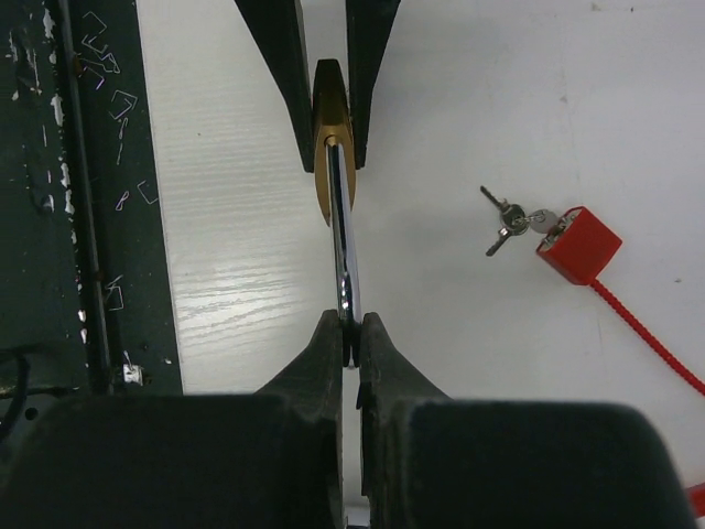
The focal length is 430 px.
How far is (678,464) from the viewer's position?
0.831ft

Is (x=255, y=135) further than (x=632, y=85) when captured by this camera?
No

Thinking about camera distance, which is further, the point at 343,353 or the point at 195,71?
the point at 195,71

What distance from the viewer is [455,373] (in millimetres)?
242

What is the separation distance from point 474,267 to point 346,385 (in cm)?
17.5

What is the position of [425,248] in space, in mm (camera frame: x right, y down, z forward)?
(39, -12, 243)

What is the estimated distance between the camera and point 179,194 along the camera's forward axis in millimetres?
231

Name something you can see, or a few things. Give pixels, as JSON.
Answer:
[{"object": "red cable lock", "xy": [578, 246]}]

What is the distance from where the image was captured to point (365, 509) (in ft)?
0.751

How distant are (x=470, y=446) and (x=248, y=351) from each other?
0.212m

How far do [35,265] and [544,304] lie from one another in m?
0.278

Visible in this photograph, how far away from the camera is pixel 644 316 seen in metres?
0.255

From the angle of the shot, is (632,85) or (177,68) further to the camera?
(632,85)

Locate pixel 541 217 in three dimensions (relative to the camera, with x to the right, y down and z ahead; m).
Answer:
(0.106, -0.030, 0.245)

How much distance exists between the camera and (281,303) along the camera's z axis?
23.4cm

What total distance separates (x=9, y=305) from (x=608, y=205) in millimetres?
336

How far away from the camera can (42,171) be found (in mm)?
223

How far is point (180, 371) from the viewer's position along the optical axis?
228mm
